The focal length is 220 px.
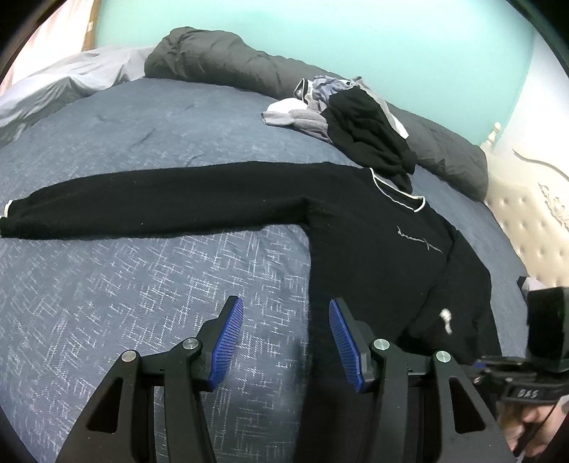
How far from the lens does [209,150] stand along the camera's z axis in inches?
12.59

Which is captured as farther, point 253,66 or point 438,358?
point 253,66

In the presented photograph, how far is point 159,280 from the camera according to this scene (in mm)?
156

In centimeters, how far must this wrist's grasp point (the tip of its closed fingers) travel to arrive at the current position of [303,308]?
6.9

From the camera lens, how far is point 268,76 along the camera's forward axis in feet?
2.041

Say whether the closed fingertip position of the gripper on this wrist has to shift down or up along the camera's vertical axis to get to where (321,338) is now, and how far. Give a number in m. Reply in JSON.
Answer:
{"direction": "down", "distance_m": 0.045}

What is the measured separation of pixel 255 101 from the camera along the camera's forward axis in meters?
0.610

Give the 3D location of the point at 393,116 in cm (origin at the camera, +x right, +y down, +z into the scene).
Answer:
(45.4, -53.3, 73.2)

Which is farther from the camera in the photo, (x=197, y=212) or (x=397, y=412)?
(x=197, y=212)

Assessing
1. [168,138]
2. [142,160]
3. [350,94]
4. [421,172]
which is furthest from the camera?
[421,172]

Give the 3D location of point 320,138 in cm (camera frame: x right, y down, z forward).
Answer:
(9.3, -27.3, 52.4)

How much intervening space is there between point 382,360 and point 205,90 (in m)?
0.821

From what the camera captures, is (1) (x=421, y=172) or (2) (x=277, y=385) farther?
(1) (x=421, y=172)

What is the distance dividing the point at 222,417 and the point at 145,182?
0.221 m

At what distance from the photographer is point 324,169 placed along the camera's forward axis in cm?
33.7

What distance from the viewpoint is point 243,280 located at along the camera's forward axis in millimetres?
188

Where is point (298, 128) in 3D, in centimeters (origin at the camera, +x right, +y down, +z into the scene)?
(3.5, -30.2, 51.9)

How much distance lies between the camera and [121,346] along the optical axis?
110 mm

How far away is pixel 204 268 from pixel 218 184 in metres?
0.095

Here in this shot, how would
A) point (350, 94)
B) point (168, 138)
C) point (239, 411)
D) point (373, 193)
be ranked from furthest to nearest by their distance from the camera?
1. point (350, 94)
2. point (373, 193)
3. point (168, 138)
4. point (239, 411)

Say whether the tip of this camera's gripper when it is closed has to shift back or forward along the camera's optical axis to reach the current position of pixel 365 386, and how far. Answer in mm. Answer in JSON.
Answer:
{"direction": "back", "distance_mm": 72}

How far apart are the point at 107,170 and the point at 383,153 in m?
0.607

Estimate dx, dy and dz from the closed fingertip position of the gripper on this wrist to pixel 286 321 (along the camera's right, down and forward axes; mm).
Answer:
(1, 31, 48)

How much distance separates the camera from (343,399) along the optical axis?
14.0cm

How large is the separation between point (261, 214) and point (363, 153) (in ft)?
1.358

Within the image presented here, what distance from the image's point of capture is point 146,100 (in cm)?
41.5

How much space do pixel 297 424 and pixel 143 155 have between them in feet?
1.204
